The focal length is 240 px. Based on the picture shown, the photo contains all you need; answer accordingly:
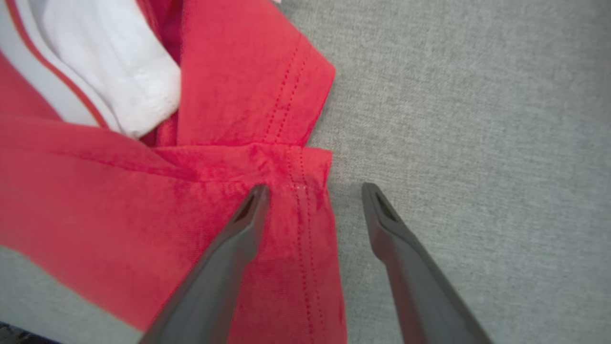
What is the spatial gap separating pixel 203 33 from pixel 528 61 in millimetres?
143

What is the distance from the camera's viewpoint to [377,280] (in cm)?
10.9

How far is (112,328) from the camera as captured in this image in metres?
0.123

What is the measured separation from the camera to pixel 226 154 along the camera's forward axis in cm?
9.6

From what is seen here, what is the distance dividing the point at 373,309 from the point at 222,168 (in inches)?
3.75

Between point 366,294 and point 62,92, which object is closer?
point 62,92

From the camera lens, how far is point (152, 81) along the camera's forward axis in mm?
88

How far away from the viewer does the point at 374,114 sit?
0.347 ft

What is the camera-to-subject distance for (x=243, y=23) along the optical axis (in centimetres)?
8.6

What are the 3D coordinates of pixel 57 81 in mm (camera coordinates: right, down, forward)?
(-92, -33, 82)

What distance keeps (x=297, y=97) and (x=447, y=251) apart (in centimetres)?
9.6

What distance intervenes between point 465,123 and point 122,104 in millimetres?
144

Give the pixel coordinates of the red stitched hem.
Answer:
[305,230]

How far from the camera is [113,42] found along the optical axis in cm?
8.2

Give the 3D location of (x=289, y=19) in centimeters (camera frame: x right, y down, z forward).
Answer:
(-0.7, -6.9, 10.6)

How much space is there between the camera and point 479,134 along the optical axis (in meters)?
0.105

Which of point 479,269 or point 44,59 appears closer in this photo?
point 44,59
